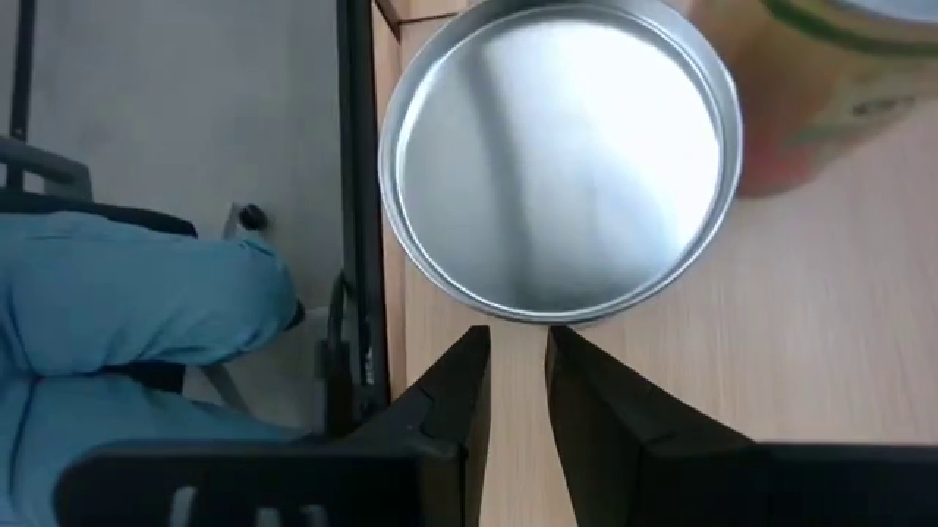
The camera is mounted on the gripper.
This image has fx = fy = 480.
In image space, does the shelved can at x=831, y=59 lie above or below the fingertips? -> The shelved can at x=831, y=59 appears above the fingertips in the camera image.
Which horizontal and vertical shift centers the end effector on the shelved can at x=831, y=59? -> It needs 0.060 m right and 0.061 m up.
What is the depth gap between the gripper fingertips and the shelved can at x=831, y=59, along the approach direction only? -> Close to 0.006 m.
